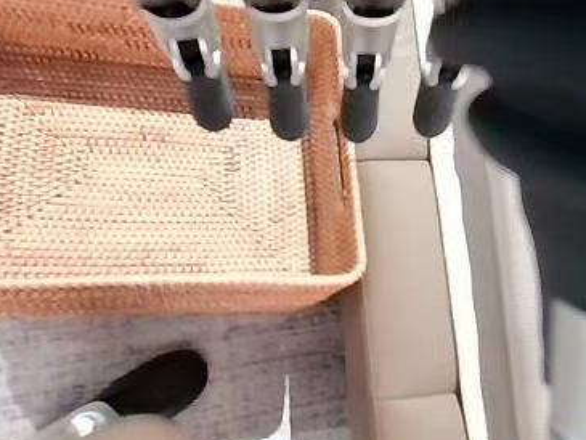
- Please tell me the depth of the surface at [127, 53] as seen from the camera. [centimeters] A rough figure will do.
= 58
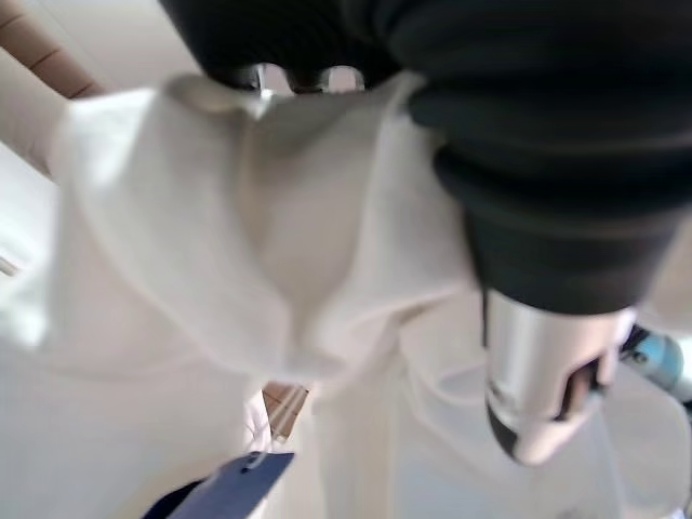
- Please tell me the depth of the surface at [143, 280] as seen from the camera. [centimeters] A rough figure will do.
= 8
